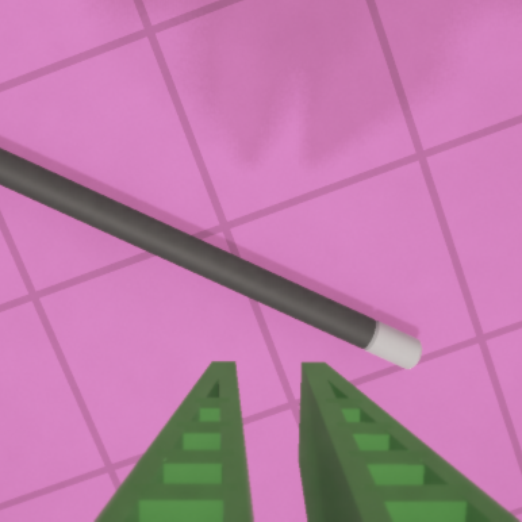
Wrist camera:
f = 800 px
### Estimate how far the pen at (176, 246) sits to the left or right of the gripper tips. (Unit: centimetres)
1.8 cm left

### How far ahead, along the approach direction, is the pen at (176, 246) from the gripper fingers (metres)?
0.074 m

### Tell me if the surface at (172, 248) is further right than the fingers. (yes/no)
No

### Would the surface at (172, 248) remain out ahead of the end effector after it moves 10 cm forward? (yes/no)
No

